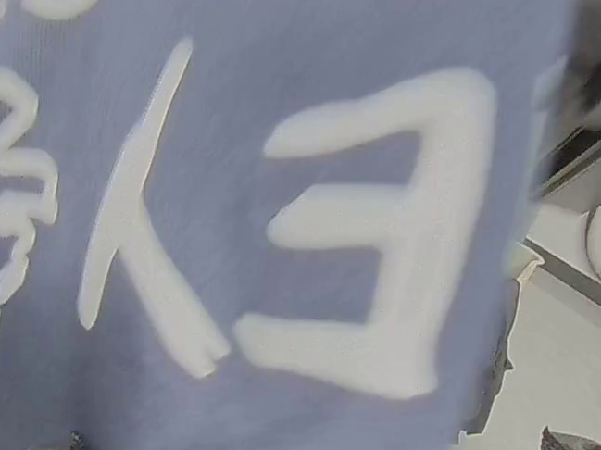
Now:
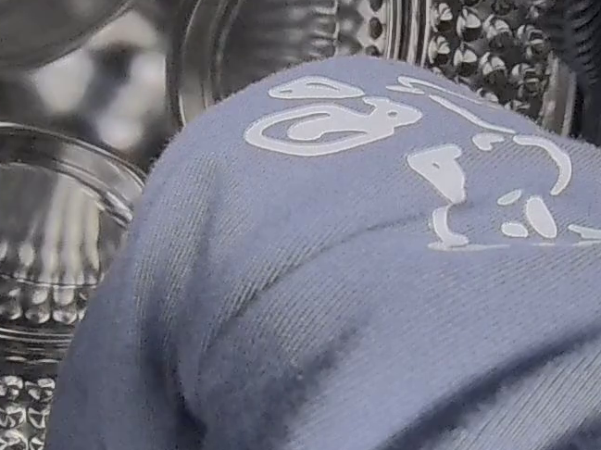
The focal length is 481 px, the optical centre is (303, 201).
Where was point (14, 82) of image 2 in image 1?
out of view
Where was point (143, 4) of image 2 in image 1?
out of view
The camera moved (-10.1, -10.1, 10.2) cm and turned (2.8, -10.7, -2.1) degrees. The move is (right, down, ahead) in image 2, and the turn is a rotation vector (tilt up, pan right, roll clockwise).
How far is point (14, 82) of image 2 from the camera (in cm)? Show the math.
Same point in image 1: out of view, so can't triangulate
Depth ≈ 26.8 cm
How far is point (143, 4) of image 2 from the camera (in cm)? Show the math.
Same point in image 1: out of view, so can't triangulate
Depth ≈ 27.5 cm
